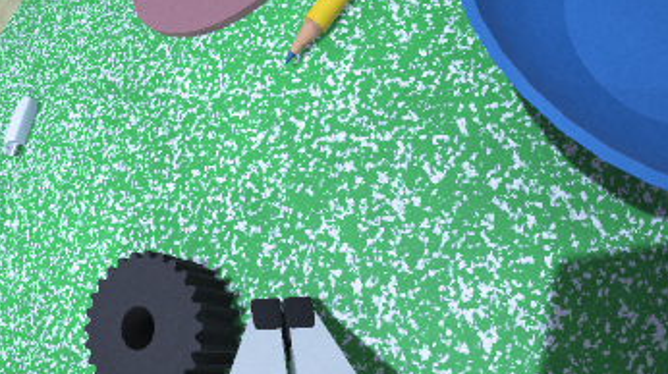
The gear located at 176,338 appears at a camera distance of 13 centimeters.
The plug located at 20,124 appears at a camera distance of 21 centimeters.
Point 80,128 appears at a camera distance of 20 centimeters.
